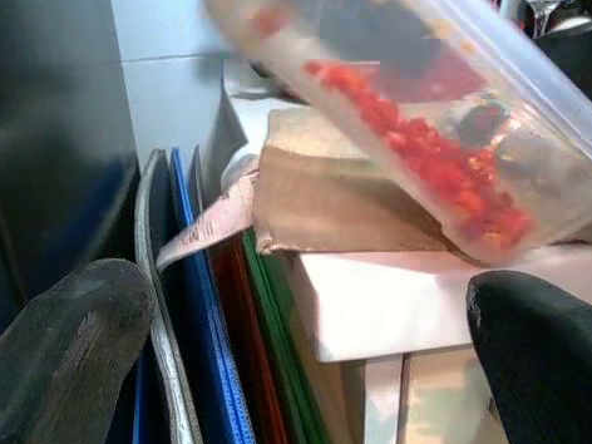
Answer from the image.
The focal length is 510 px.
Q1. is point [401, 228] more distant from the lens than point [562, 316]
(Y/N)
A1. Y

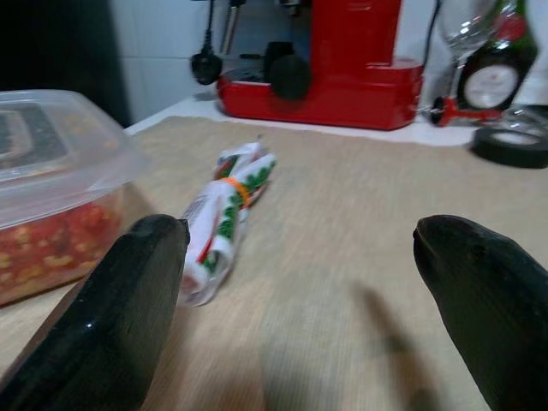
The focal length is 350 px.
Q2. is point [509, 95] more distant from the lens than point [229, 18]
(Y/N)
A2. N

